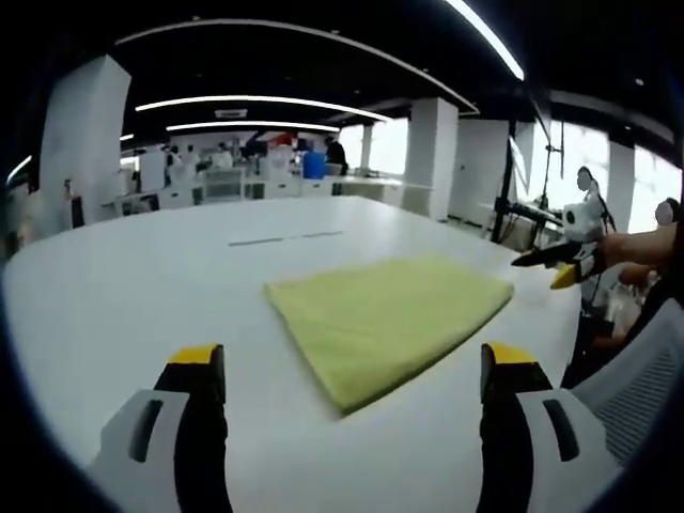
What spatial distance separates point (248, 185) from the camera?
7.222 ft

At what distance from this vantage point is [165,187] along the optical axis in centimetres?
163.8

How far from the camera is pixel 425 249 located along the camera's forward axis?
525 millimetres

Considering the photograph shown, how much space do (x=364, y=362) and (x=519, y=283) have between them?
383 mm

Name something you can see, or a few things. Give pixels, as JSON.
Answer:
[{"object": "white table", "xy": [128, 289]}]

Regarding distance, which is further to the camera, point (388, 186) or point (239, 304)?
point (388, 186)

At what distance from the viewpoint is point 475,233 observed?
157.97 inches

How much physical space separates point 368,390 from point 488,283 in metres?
0.323

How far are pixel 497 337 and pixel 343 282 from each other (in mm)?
234

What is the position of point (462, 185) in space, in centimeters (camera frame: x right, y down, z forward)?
(258.2, -152.9, 471.2)

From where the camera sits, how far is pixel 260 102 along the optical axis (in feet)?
15.163

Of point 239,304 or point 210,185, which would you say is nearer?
point 239,304

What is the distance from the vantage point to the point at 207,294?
27.2 cm

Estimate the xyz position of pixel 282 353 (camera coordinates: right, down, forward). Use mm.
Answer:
(-68, 101, 200)

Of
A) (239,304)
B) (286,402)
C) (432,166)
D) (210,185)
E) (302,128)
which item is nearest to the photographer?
(286,402)

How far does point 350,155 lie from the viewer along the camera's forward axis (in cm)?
619.8

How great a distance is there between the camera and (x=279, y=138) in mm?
5522

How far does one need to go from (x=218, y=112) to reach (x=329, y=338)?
6.987 metres
